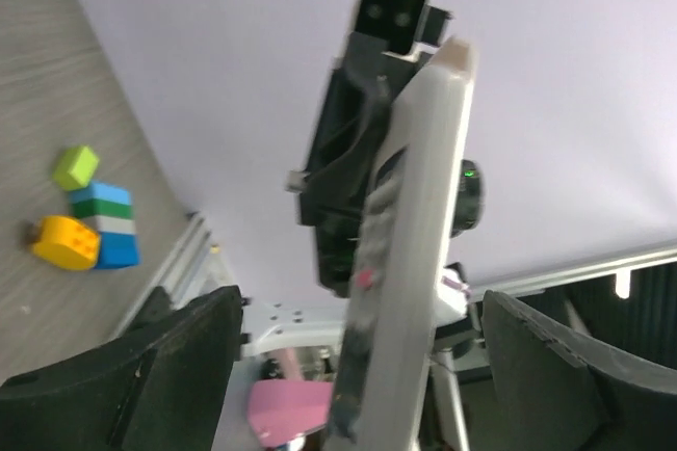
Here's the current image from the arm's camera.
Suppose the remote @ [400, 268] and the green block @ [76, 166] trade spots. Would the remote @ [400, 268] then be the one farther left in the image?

yes

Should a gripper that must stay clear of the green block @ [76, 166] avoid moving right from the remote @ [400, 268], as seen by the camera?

no

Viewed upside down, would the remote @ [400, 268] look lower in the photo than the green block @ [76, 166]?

no

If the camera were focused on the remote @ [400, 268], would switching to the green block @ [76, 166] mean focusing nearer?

no

